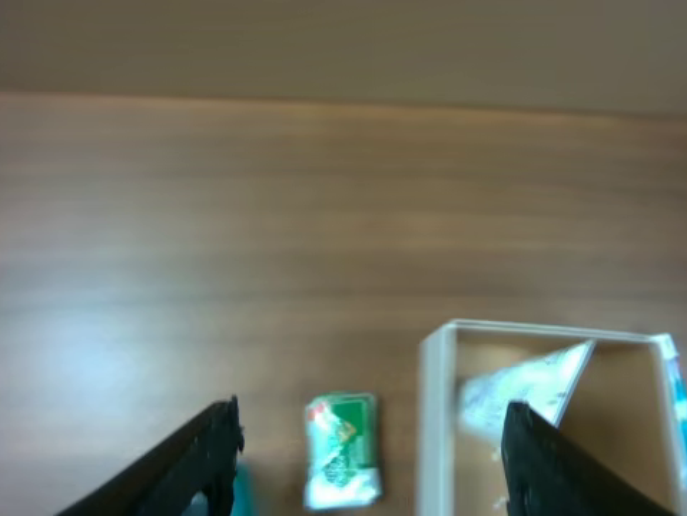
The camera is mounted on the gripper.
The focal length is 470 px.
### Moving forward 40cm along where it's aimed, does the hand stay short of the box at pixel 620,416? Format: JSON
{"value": false}

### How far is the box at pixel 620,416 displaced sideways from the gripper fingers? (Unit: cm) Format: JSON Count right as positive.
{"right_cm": 23.2}

